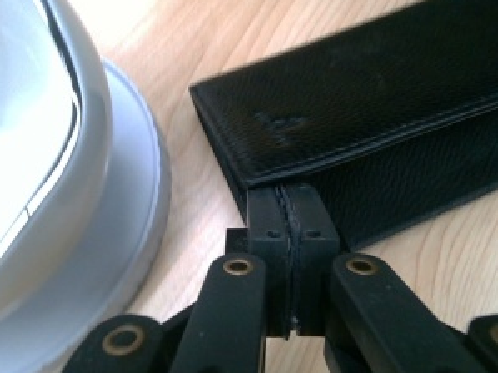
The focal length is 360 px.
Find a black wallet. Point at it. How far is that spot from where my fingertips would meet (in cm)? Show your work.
Where the fingertips would meet: at (272, 212), depth ≈ 11.4 cm
Black wallet: at (408, 112), depth ≈ 11.5 cm
Forward = object depth − fingertip depth = 11.5 − 11.4 = 0.1 cm
Right of the fingertips ≈ 4.4 cm
Down from the fingertips ≈ -3.2 cm
Straight-line distance = √(forward² + right² + down²) = √(0.1² + 4.4² + (-3.2)²) = 5.4 cm
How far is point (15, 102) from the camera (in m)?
0.158
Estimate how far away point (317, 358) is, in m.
0.136
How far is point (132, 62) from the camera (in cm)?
19.4
